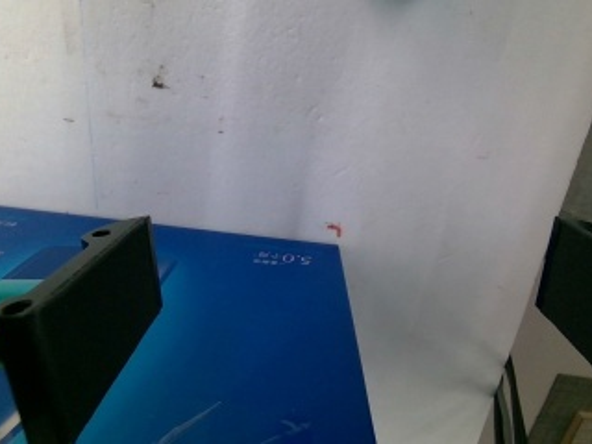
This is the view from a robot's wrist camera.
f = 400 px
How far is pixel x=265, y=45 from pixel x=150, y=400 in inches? 7.1
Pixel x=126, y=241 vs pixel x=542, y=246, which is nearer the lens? pixel x=126, y=241
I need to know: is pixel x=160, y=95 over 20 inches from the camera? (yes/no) no
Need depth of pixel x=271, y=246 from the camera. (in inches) 9.7
